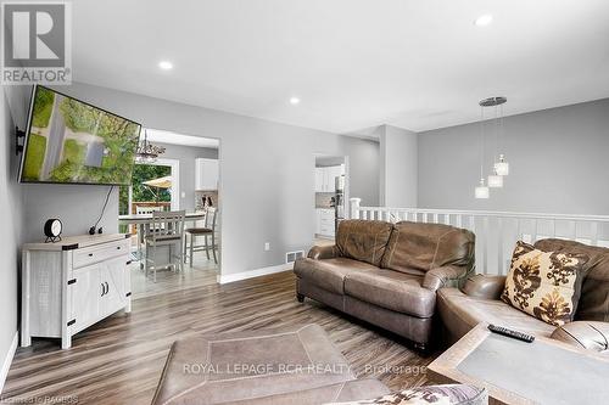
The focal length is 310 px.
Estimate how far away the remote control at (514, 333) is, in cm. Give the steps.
Edges: (487, 326), (534, 340)
Real span across the view: about 24.1 cm
Apparent span = sqrt((534 - 487)^2 + (340 - 326)^2) = 49 px
Distance = focal length * real span / apparent span = 310 * 24.1 / 49 = 152.5 cm
